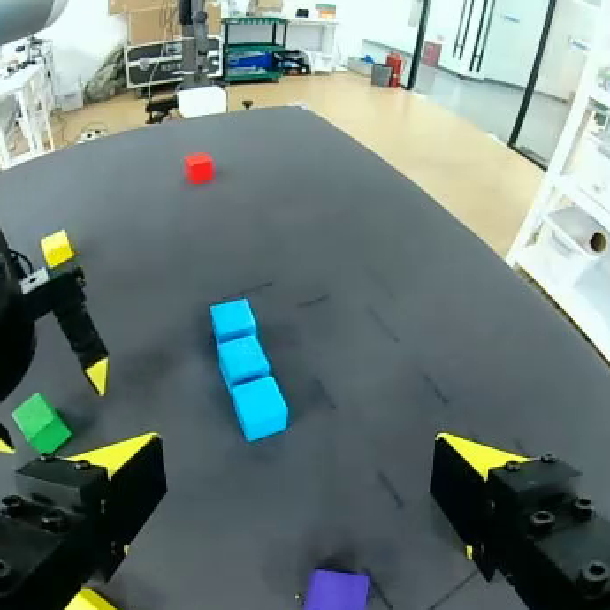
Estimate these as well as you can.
Input: In Hebrew reading order, which of the yellow cube located at 55,246 or the small purple cube located at 338,594 would be read last?
Output: the yellow cube
Input: After a horizontal flip of the picture, would the small purple cube located at 338,594 sit further to the left or right than the yellow cube located at 55,246?
Output: left
Input: If I tell someone to run a cable straight from the camera to one object, which needs more cable, the yellow cube located at 55,246 or the green cube located at 43,428?
Output: the yellow cube
Input: To list the green cube located at 43,428 ahead of the small blue cube located at 259,402 when naming things across the image from one edge to the other, which edge, right or left, do you begin at?
Output: left
Input: Suppose a radar at the camera lens pinged once. Would the echo off the small purple cube located at 338,594 arrive before the echo off the small blue cube located at 259,402?
Output: yes
